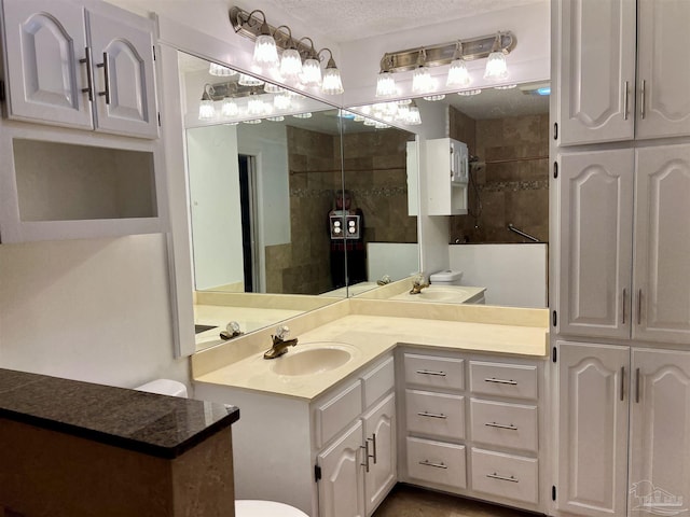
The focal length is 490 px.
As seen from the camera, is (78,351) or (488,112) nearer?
(78,351)

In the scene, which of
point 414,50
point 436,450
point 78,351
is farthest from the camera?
point 414,50

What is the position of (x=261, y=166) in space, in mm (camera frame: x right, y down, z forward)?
(-438, -484, 2547)

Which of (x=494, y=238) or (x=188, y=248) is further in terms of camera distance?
(x=494, y=238)

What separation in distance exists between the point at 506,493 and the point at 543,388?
1.82 feet

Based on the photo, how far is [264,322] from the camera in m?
2.47

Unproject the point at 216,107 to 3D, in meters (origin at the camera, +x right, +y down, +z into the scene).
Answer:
(-0.58, -0.68, 2.18)

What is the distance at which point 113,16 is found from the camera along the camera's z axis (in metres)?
1.36

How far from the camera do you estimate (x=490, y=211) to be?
2803mm

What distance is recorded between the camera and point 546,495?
2.24 metres

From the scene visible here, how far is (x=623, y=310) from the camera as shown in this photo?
2.00 meters

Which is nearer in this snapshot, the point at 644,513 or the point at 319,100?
the point at 644,513

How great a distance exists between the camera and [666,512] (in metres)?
1.99

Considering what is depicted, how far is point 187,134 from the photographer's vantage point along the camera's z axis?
2.01m

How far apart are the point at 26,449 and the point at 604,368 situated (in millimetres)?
2053

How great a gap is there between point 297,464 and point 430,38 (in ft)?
7.78

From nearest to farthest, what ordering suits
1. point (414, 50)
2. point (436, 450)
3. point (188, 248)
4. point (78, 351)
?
point (78, 351)
point (188, 248)
point (436, 450)
point (414, 50)

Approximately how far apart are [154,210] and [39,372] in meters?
0.58

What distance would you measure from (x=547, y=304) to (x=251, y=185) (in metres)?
1.71

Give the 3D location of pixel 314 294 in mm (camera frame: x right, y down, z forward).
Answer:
(-183, 215, 2895)

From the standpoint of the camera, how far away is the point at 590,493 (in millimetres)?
2119

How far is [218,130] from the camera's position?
7.26 ft

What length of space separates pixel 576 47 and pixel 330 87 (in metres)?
1.31
